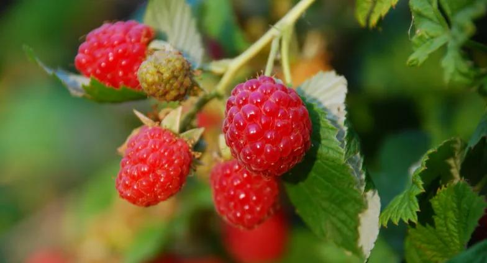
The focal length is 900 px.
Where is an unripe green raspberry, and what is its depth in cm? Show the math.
Pixel: (166, 75)
Edge pixels: (140, 64), (195, 89)
Apparent span = √((195 - 140)² + (89 - 64)²) = 60 px
Physical span ≈ 1.3 cm
Distance from the camera = focal length · physical span / apparent span = 900 · 1.3 / 60 = 19.5 cm
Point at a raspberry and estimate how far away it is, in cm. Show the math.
Pixel: (266, 126)
Edge pixels: (250, 79), (282, 172)
Apparent span = √((282 - 250)² + (172 - 79)²) = 98 px
Physical span ≈ 2.0 cm
Distance from the camera = focal length · physical span / apparent span = 900 · 2.0 / 98 = 18.4 cm
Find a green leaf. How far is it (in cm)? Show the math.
Pixel: (333, 172)
Edge pixels: (317, 74), (346, 249)
Apparent span = √((346 - 317)² + (249 - 74)²) = 177 px
Physical span ≈ 3.8 cm
Distance from the camera = focal length · physical span / apparent span = 900 · 3.8 / 177 = 19.3 cm
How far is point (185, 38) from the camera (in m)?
0.214
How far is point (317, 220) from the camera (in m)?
0.203
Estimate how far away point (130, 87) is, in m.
0.201
